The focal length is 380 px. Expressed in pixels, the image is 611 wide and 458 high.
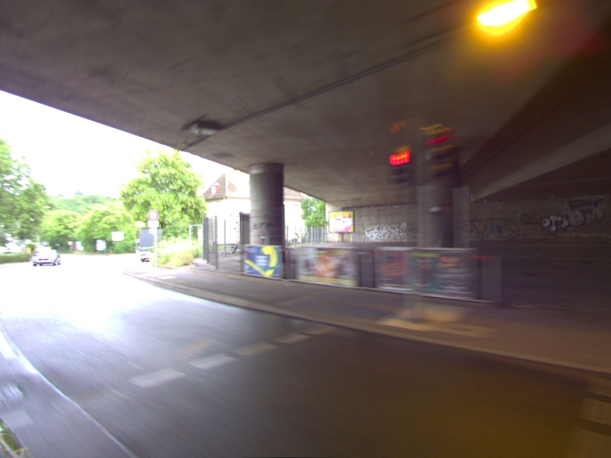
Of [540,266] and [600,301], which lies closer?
[600,301]

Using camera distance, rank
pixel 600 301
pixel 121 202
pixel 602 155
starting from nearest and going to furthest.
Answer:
pixel 600 301
pixel 602 155
pixel 121 202

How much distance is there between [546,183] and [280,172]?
1902 centimetres

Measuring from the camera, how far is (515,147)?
1991cm

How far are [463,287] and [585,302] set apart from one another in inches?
91.5

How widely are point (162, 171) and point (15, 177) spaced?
721 inches

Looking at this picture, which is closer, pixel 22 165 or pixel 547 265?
pixel 547 265

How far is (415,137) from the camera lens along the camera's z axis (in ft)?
20.2

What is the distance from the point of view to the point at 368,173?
20.9 m

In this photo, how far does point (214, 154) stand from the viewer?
559 inches

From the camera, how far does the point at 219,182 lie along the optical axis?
188 ft

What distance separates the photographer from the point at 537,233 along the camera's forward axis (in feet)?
128

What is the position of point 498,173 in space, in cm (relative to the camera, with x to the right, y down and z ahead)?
(1383, -388, 2787)

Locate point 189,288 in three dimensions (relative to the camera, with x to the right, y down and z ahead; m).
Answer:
(-3.27, 1.64, 10.64)

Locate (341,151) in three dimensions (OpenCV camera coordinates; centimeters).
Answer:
(136, -289, 1462)

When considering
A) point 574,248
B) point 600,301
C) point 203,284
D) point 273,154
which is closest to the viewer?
point 600,301

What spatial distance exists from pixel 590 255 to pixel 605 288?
41.0 ft

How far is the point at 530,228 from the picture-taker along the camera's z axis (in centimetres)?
3924

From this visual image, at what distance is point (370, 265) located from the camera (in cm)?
847

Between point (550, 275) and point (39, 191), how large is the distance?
181ft

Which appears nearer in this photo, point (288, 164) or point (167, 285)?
point (167, 285)

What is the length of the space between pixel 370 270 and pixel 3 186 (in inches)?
2292

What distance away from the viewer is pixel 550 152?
19.9 m
